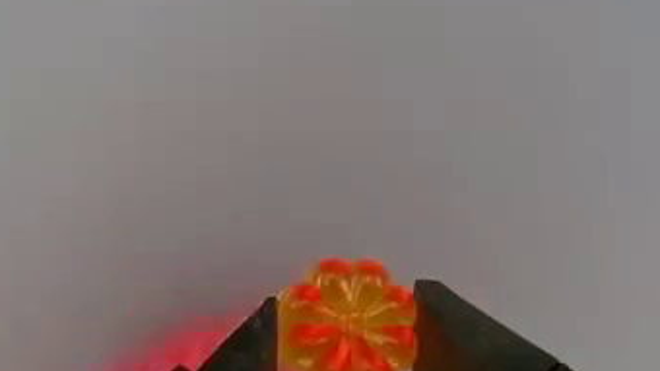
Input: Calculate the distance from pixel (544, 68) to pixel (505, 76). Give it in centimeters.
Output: 1.1 cm.
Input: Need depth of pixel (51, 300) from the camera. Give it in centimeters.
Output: 18.1 cm.
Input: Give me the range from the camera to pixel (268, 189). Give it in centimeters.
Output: 18.4 cm.
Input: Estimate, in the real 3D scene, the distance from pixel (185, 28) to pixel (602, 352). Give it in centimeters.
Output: 16.1 cm.
